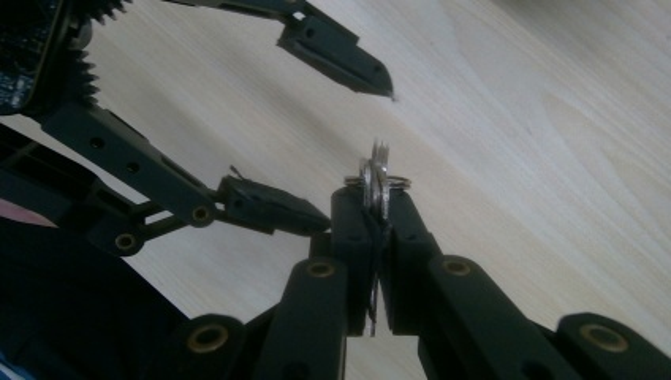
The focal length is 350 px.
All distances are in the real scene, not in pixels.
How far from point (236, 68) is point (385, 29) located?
0.313 ft

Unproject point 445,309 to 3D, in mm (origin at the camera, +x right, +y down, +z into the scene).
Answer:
(20, 22, 62)

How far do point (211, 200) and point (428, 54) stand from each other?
0.161 meters

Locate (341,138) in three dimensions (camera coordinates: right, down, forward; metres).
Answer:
(0.004, -0.032, 0.215)

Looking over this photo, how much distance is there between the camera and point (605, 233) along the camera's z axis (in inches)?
8.22

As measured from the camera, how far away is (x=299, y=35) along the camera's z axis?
0.113 m

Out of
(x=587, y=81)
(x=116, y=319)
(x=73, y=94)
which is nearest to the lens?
(x=73, y=94)

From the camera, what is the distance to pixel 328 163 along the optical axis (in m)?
0.217

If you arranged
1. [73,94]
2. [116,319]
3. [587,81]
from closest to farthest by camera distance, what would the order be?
[73,94] → [587,81] → [116,319]

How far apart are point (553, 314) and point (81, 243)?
35.2cm

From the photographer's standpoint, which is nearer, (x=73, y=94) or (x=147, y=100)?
(x=73, y=94)

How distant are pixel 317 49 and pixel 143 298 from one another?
268 millimetres

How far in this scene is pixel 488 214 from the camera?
213 millimetres

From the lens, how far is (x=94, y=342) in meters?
0.280

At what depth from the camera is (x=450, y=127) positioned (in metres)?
0.210

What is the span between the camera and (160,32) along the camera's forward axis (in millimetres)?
218

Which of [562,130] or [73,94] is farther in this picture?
[562,130]

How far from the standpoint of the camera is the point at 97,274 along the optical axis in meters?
0.282

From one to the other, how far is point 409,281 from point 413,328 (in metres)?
0.012

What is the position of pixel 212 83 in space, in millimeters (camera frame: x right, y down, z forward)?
(-78, -68, 218)

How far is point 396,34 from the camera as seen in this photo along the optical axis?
20.8 cm

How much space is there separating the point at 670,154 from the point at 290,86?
0.759ft

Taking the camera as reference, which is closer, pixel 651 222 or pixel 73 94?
pixel 73 94
